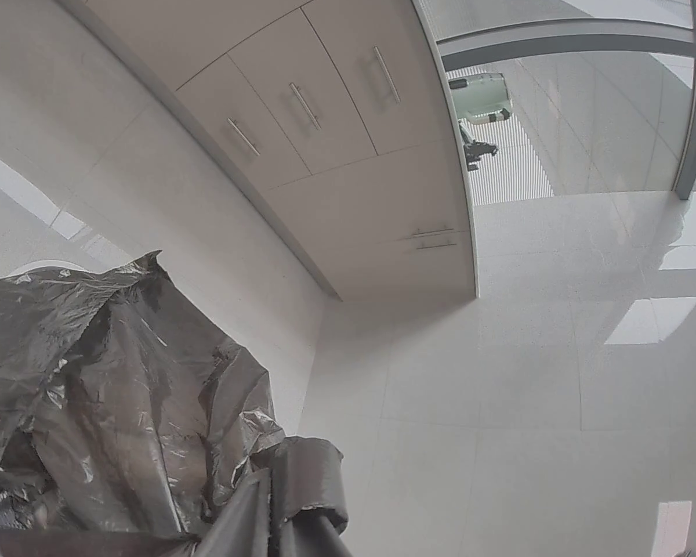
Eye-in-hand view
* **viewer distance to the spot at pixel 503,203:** 63.8in.
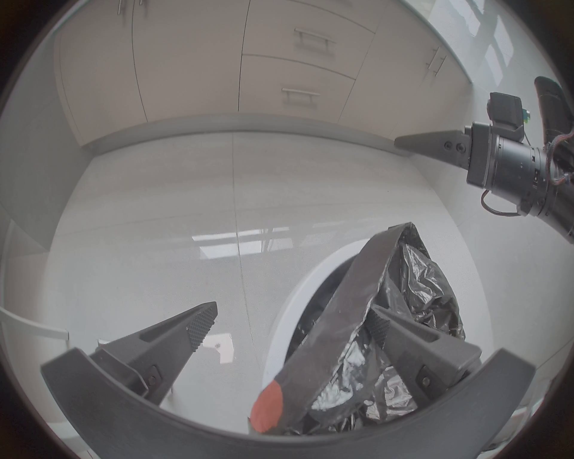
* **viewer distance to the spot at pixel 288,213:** 17.5in.
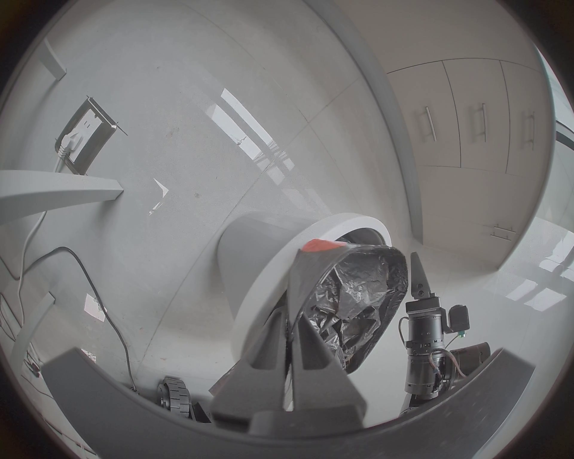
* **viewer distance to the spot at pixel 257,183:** 12.8in.
